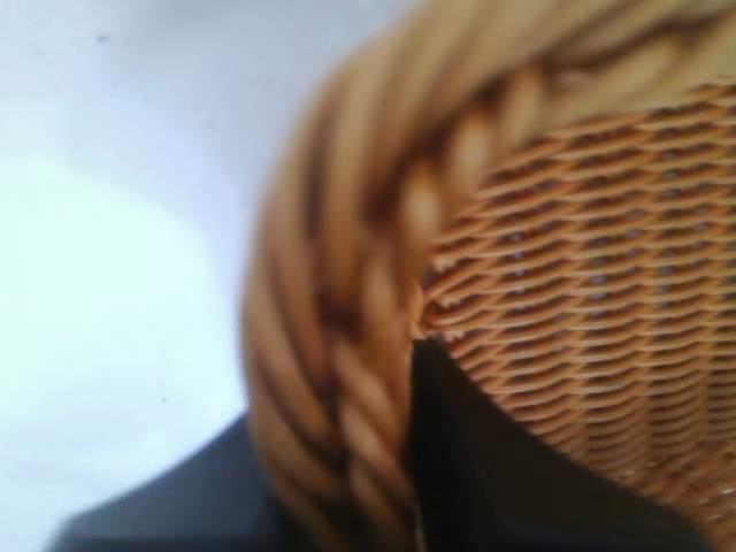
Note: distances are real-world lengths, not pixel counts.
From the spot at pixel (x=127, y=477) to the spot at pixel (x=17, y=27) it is 11.5 cm.
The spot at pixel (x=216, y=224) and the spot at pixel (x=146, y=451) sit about 6.7 cm from each other.
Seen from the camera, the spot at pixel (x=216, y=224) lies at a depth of 14.5 cm.
